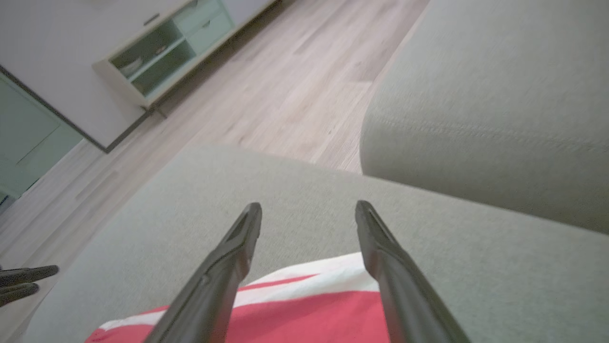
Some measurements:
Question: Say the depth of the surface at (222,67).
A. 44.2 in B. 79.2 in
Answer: B

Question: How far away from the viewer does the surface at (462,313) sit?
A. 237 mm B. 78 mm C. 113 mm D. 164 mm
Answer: D

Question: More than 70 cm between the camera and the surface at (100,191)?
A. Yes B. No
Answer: A

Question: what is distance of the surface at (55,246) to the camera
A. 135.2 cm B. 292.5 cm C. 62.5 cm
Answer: A

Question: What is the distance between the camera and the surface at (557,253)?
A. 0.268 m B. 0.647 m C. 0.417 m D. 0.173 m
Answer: D

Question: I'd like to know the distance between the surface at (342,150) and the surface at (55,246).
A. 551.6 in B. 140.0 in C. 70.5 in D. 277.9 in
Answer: C

